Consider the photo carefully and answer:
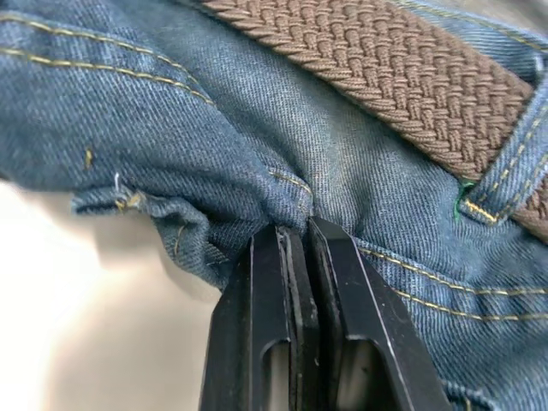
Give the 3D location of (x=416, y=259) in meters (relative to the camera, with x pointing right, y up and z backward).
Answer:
(0.041, -0.016, -0.094)

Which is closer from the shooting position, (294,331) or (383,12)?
(294,331)

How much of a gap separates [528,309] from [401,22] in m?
0.087

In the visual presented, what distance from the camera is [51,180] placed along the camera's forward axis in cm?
7.6

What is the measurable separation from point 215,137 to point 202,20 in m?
0.043

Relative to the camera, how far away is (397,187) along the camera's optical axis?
98mm

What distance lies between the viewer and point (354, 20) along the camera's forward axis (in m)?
0.096

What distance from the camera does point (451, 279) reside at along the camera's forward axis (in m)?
0.093

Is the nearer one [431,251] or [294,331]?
[294,331]

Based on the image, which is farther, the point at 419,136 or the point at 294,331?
the point at 419,136

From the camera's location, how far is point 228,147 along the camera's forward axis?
84mm

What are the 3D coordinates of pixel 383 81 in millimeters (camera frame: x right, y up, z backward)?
(33, 35, -96)

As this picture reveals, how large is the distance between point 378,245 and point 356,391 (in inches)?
1.77

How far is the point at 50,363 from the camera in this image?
0.296 ft

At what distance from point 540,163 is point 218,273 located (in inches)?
3.80

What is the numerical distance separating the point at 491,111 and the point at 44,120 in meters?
0.113

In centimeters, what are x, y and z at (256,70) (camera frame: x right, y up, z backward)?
(-0.4, 3.9, -9.8)

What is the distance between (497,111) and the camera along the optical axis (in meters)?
0.094

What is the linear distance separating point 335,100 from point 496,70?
0.046m

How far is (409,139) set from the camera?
9.9 cm

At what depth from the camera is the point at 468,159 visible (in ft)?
0.316
